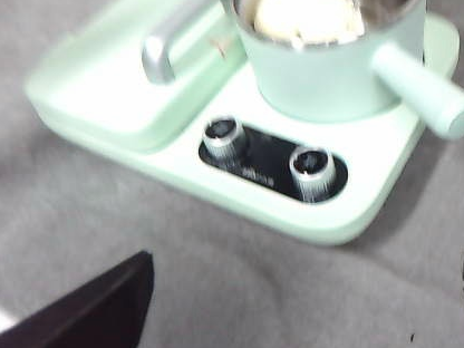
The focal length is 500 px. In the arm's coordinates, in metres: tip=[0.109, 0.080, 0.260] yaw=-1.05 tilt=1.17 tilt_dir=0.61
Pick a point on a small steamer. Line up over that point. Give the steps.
Small steamer: pixel (316, 78)
Spot straight below the gripper: below the picture
Error right in the picture ≈ -0.020 m
Error up in the picture ≈ 0.236 m
Picture right, in the arm's axes = (cos(yaw), sin(yaw)) = (cos(-1.05), sin(-1.05)) = (0.498, -0.867)
Picture up, in the arm's axes = (-sin(yaw), cos(yaw)) = (0.867, 0.498)
Move = error right × picture right + error up × picture up = -0.020 × (0.498, -0.867) + 0.236 × (0.867, 0.498) = (0.195, 0.135) m
Goal = tip + move = (0.109, 0.080) + (0.195, 0.135) = (0.304, 0.215) m
Length of the move = √(0.195² + 0.135²) = 0.237 m
Lined up before the move (within 0.02 m)? 0.237 ≥ 0.02, so no
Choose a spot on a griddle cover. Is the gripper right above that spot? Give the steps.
Griddle cover: pixel (119, 57)
Spot straight below the gripper: below the picture
Error right in the picture ≈ -0.205 m
Error up in the picture ≈ 0.323 m
Picture right, in the arm's axes = (cos(yaw), sin(yaw)) = (cos(-1.05), sin(-1.05)) = (0.498, -0.867)
Picture up, in the arm's axes = (-sin(yaw), cos(yaw)) = (0.867, 0.498)
Move = error right × picture right + error up × picture up = -0.205 × (0.498, -0.867) + 0.323 × (0.867, 0.498) = (0.178, 0.339) m
Goal = tip + move = (0.109, 0.080) + (0.178, 0.339) = (0.287, 0.419) m
Length of the move = √(0.178² + 0.339²) = 0.383 m
Lined up (within 0.02 m)? 0.383 ≥ 0.02, so no
